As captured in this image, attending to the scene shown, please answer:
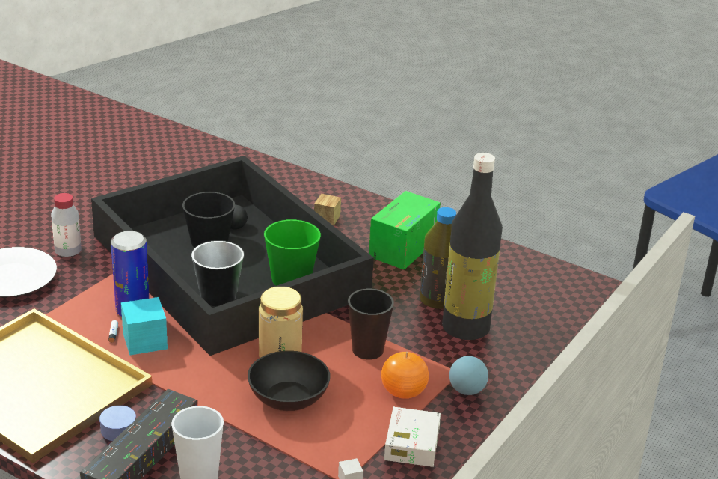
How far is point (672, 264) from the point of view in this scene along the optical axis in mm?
1962

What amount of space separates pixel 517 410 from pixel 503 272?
580 millimetres

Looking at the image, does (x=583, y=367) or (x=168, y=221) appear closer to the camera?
(x=583, y=367)

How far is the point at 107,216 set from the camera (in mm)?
2069

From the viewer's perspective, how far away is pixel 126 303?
188.3 cm

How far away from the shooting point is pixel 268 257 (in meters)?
2.015

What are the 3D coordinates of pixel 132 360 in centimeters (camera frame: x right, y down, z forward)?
(-33.7, 18.0, 185.8)

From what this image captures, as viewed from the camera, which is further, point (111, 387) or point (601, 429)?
point (601, 429)

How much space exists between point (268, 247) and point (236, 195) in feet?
0.999

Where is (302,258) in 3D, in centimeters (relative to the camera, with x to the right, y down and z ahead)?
(-9.0, 3.0, 198.9)

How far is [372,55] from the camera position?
4.885 m

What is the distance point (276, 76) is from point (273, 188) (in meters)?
2.561

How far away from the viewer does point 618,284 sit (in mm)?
2099

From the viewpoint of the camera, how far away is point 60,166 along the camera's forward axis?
2355 mm

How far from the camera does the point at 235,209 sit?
7.077 ft

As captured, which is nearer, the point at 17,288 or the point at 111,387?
the point at 111,387

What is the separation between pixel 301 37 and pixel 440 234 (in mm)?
3182
